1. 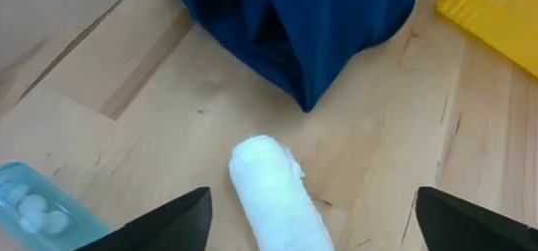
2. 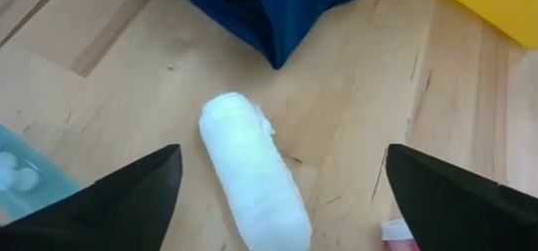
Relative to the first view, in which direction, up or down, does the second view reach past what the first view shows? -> down
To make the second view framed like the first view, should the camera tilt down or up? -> up
